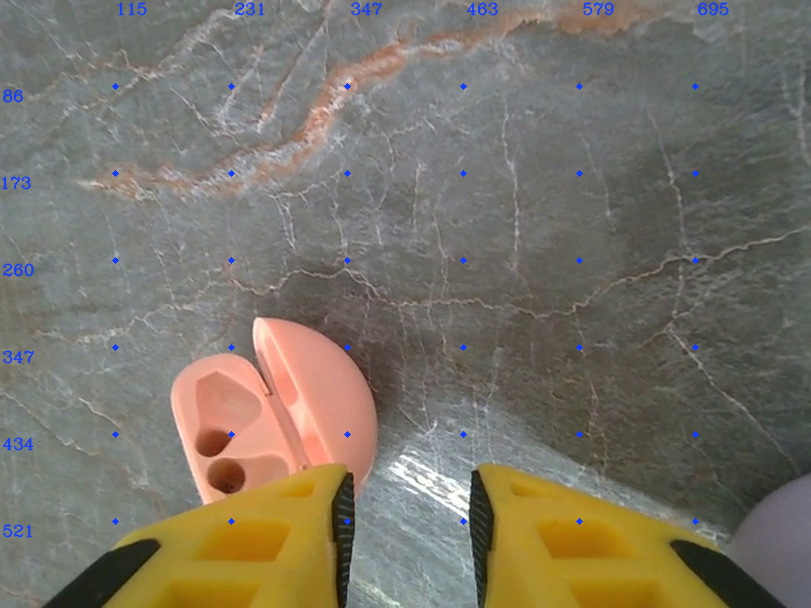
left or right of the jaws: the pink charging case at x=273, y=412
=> left
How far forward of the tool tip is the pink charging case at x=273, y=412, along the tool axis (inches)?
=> 0.7
